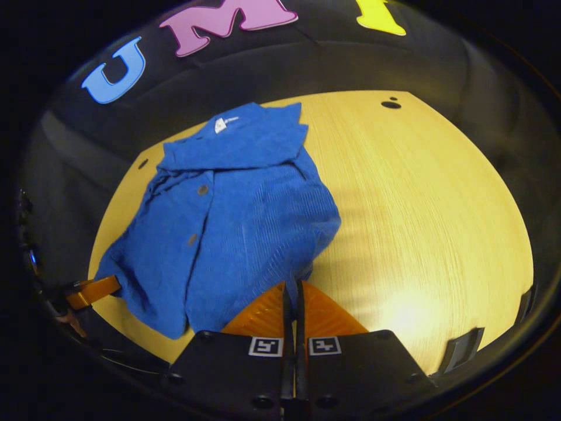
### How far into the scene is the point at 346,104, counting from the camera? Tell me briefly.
Roughly 40.1 cm from the viewpoint.

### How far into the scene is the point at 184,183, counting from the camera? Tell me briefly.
Roughly 34.3 cm from the viewpoint.

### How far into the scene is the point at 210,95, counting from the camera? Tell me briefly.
Roughly 46.5 cm from the viewpoint.

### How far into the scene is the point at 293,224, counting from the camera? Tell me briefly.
Roughly 22.1 cm from the viewpoint.

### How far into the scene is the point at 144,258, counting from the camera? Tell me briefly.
Roughly 25.4 cm from the viewpoint.

